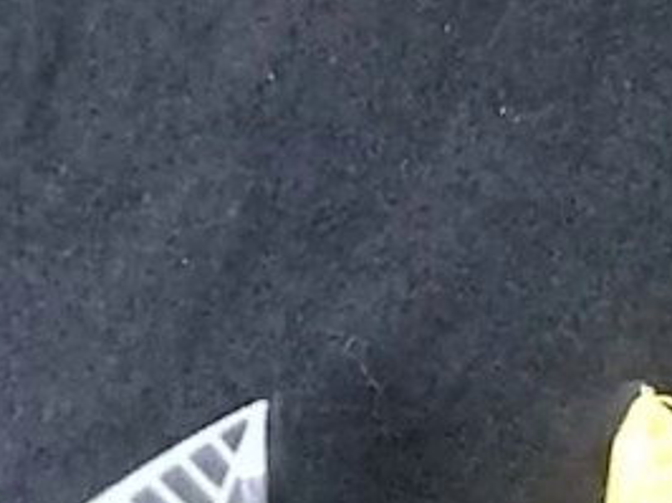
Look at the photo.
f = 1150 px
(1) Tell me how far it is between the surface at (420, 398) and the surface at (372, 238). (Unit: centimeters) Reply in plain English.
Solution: Best guess: 2.1 cm.
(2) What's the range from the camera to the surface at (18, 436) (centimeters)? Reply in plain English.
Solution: Its depth is about 14.0 cm.
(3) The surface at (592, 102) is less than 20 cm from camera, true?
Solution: Yes
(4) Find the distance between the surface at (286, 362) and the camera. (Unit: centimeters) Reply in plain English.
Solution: Looks like 14.1 cm.
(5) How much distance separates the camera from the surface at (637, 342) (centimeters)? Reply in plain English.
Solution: The depth is 14.2 cm.
